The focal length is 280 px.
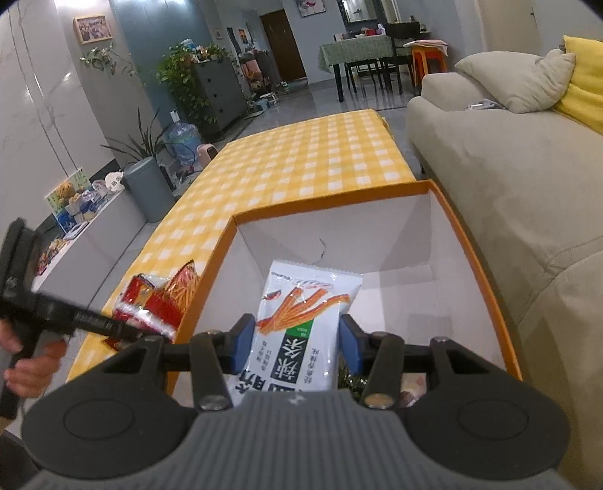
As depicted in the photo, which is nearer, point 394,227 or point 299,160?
point 394,227

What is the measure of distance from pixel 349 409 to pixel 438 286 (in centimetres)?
26.8

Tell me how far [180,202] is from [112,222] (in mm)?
1172

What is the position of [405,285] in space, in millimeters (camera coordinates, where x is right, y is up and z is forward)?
(122, -36, 299)

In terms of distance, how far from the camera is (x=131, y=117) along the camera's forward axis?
195.9 centimetres

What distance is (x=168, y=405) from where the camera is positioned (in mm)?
53

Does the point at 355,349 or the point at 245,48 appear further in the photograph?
the point at 245,48

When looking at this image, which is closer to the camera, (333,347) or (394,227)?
(333,347)

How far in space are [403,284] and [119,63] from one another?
9.334ft

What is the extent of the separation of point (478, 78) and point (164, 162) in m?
2.529

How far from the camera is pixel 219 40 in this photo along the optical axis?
3.576 m

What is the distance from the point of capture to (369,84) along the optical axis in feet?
11.535

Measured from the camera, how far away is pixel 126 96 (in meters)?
1.873

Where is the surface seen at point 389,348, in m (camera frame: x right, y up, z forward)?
(0.029, -0.029, 0.080)

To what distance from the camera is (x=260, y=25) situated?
407.1 cm

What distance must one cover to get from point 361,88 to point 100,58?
3.327 metres

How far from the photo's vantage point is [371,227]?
0.938 feet

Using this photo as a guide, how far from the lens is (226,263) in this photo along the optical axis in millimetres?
268

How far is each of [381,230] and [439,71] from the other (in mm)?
2830

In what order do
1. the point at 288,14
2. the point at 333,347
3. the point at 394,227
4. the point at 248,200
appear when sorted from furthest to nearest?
the point at 288,14
the point at 248,200
the point at 394,227
the point at 333,347

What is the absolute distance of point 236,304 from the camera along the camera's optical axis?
274mm

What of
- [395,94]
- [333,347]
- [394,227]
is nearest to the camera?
[333,347]

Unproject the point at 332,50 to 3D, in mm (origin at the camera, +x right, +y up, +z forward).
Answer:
(400, 2258, 2533)
